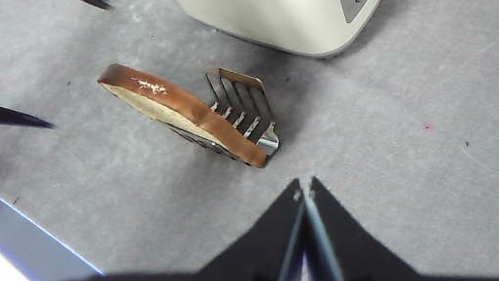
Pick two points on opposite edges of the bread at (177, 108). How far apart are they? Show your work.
True size: about 15.9 cm
Edge pixels: (104, 72), (265, 152)
Apparent size = sqrt((265 - 104)^2 + (152 - 72)^2) = 180 px
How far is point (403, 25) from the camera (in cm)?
47.0
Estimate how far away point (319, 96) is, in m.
0.450
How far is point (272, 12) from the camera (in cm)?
41.7
